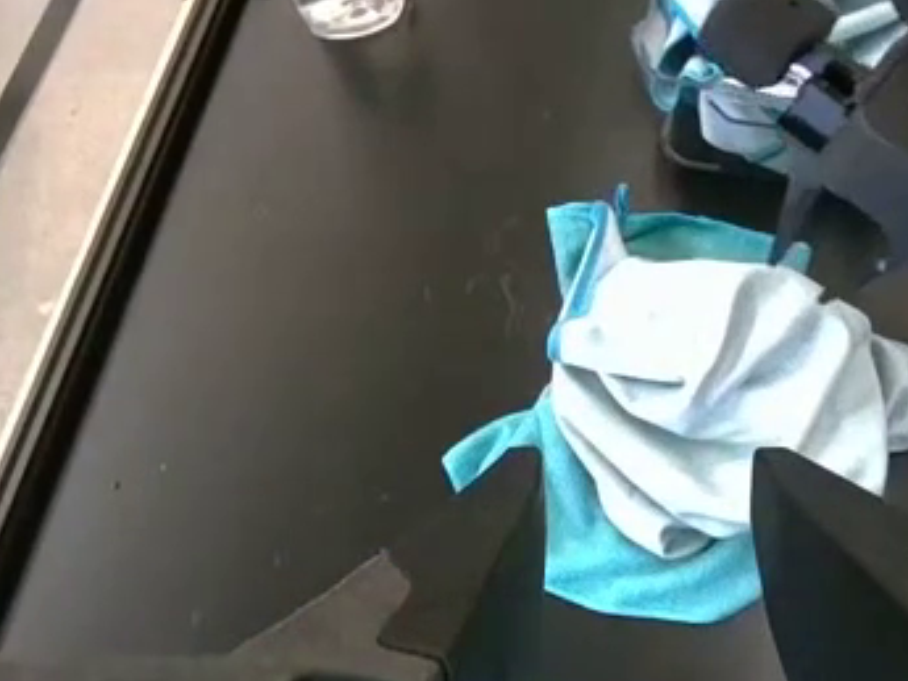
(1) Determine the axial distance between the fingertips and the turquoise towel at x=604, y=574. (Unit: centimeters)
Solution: 29.2
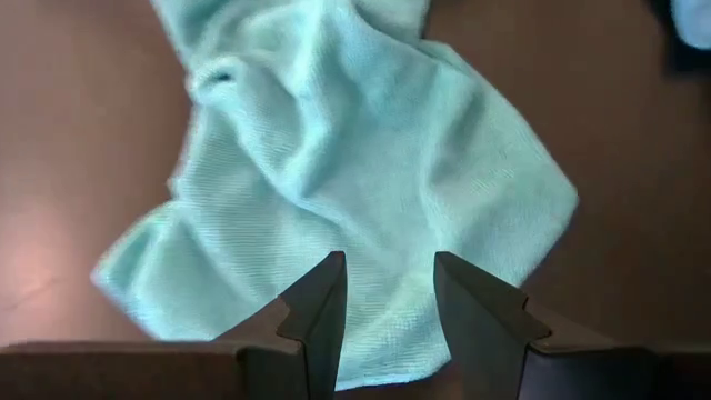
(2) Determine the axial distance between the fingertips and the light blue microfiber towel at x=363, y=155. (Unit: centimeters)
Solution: 7.8
